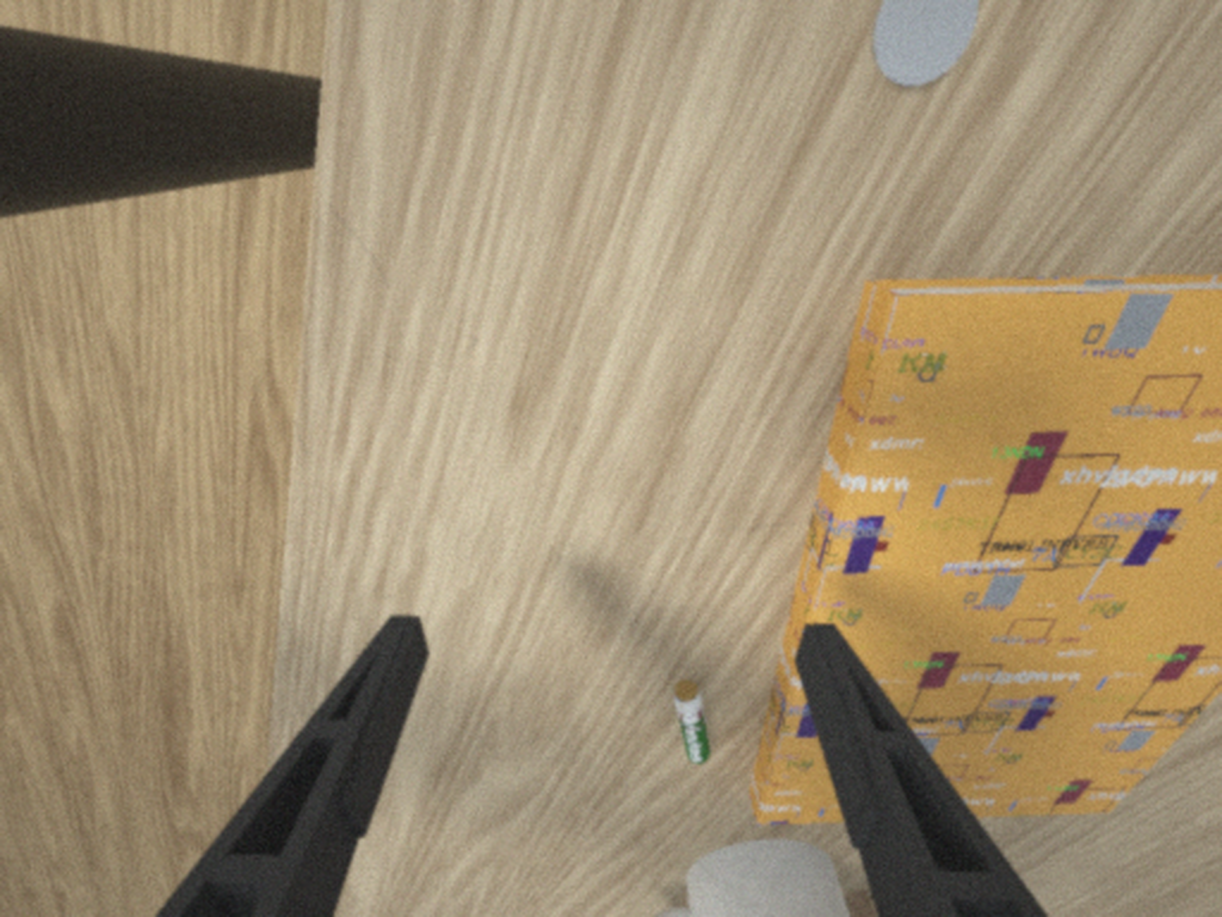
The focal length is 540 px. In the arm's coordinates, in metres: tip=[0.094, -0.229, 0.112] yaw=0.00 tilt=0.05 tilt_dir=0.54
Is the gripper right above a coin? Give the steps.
Coin: at (920, 37)
Where the gripper would land: (606, 492)
Gap right in the image ≈ 0.062 m
Gap up in the image ≈ 0.112 m
Image right, in the arm's axes = (cos(yaw), sin(yaw)) = (cos(0.00), sin(0.00)) = (1.000, 0.000)
Image up, in the arm's axes = (-sin(yaw), cos(yaw)) = (0.000, 1.000)
Move = gap right × image right + gap up × image up = 0.062 × (1.000, 0.000) + 0.112 × (0.000, 1.000) = (0.062, 0.112) m
Goal = tip + move = (0.094, -0.229) + (0.062, 0.112) = (0.156, -0.117) m
Length of the move = √(0.062² + 0.112²) = 0.128 m
Lined up (within 0.02 m)? 0.128 ≥ 0.02, so no
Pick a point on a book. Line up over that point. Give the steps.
Book: at (1017, 538)
Where the gripper would land: (606, 492)
Gap right in the image ≈ 0.123 m
Gap up in the image ≈ -0.008 m
Image right, in the arm's axes = (cos(yaw), sin(yaw)) = (cos(0.00), sin(0.00)) = (1.000, 0.000)
Image up, in the arm's axes = (-sin(yaw), cos(yaw)) = (0.000, 1.000)
Move = gap right × image right + gap up × image up = 0.123 × (1.000, 0.000) + (-0.008) × (0.000, 1.000) = (0.123, -0.008) m
Goal = tip + move = (0.094, -0.229) + (0.123, -0.008) = (0.217, -0.237) m
Length of the move = √(0.123² + (-0.008)²) = 0.123 m
Already lined up (within 0.02 m)? 0.123 ≥ 0.02, so no
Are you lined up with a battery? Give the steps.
Battery: at (693, 719)
Where the gripper would land: (606, 492)
Gap right in the image ≈ 0.034 m
Gap up in the image ≈ -0.103 m
Image right, in the arm's axes = (cos(yaw), sin(yaw)) = (cos(0.00), sin(0.00)) = (1.000, 0.000)
Image up, in the arm's axes = (-sin(yaw), cos(yaw)) = (0.000, 1.000)
Move = gap right × image right + gap up × image up = 0.034 × (1.000, 0.000) + (-0.103) × (0.000, 1.000) = (0.034, -0.103) m
Goal = tip + move = (0.094, -0.229) + (0.034, -0.103) = (0.128, -0.332) m
Length of the move = √(0.034² + (-0.103)²) = 0.108 m
Lined up (within 0.02 m)? 0.108 ≥ 0.02, so no
